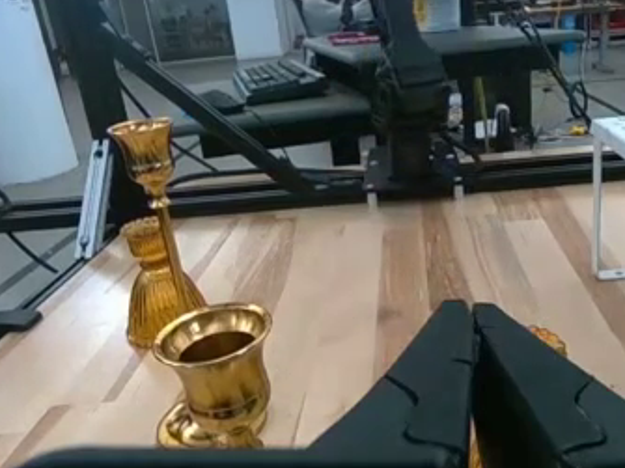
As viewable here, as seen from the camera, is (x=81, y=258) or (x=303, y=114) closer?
(x=81, y=258)

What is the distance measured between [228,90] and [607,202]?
76.2 cm

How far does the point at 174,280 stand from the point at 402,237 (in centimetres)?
23.6

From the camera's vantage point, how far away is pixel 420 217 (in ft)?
2.216

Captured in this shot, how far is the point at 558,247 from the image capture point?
1.801 ft

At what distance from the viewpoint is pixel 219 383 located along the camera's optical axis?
0.175m

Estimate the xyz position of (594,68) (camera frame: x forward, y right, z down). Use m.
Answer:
(3.690, 1.827, -1.085)

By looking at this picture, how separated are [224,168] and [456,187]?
39.0cm

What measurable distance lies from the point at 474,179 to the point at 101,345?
448 mm

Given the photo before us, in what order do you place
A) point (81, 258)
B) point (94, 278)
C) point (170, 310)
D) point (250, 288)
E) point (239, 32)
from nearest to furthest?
point (170, 310) < point (250, 288) < point (94, 278) < point (81, 258) < point (239, 32)

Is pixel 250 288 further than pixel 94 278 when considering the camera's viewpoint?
No

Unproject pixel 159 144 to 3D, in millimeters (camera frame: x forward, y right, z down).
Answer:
(330, -77, -46)

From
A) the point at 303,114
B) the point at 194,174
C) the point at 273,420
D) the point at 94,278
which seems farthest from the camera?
the point at 303,114

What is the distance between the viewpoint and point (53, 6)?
0.749 meters

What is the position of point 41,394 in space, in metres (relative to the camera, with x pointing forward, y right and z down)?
(0.456, -0.184, 0.111)

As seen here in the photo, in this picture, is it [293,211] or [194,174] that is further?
[194,174]

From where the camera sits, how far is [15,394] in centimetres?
46.2

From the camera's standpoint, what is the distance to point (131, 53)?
732 millimetres

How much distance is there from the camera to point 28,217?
2.682 feet

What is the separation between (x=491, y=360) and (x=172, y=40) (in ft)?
14.358

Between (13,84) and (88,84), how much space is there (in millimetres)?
3416

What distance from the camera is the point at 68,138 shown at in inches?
153.83

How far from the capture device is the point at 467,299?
19.15 inches
